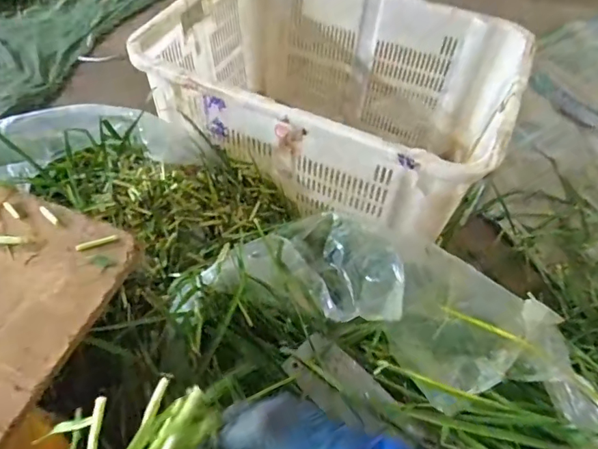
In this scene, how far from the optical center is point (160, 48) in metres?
0.90

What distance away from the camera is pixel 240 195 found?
34.11 inches

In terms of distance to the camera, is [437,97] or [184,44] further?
[437,97]

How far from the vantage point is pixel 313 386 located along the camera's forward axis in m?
0.58

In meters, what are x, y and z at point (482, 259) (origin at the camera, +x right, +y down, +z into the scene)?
(0.407, 0.076, 1.069)

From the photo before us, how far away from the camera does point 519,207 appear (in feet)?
3.68

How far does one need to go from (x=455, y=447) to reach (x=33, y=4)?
1706 mm

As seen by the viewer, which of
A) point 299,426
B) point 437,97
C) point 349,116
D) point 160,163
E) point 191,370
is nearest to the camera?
point 299,426

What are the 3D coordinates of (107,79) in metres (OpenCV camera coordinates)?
(-0.509, -0.384, 1.230)

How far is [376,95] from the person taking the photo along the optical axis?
3.766 ft

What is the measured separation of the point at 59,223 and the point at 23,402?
7.36 inches

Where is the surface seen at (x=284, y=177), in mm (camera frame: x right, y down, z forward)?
(-28, -91, 918)

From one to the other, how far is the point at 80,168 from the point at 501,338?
0.70m

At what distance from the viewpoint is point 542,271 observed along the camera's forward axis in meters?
1.01

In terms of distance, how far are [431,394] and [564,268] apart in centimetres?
59.8

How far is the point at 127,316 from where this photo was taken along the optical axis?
66.0 centimetres

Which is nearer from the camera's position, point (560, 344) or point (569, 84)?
point (560, 344)

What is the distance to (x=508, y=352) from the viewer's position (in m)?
0.60

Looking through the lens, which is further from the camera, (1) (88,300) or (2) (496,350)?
(2) (496,350)

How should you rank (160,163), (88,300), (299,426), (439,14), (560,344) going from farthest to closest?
(439,14), (160,163), (560,344), (88,300), (299,426)

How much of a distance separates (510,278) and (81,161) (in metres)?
0.88

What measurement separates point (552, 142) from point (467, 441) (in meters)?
0.93

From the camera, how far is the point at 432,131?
1143mm
